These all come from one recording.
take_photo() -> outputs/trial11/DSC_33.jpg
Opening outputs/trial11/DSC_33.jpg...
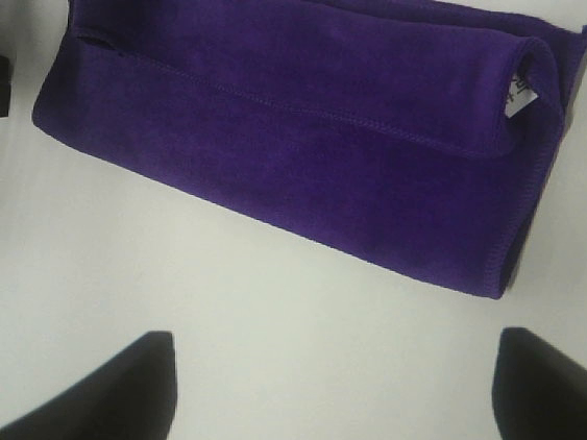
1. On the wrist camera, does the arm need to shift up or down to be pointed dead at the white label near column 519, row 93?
Up.
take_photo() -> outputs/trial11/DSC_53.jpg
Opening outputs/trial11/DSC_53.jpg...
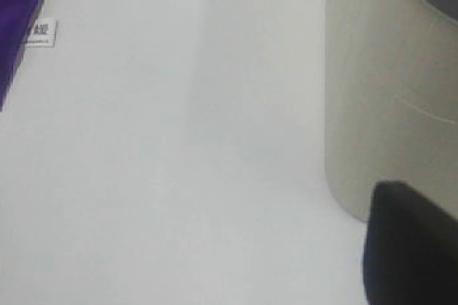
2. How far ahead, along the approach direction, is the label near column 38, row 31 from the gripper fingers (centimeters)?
35.1 cm.
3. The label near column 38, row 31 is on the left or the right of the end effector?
Left.
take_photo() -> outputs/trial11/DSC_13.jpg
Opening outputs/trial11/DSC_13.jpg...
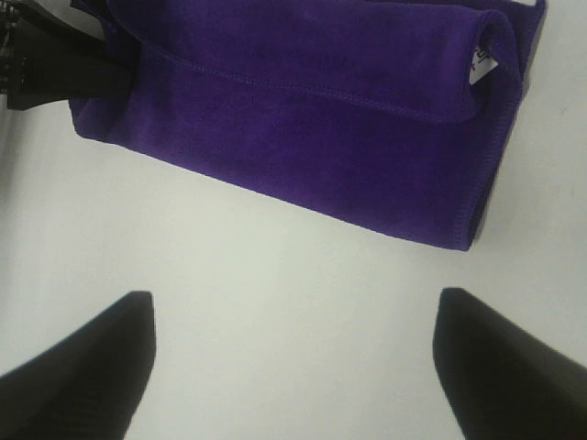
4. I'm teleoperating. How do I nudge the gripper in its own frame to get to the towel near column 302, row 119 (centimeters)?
Right by 0.9 cm, up by 2.0 cm, forward by 18.4 cm.
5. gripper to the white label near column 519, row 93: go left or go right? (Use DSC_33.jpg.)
Right.
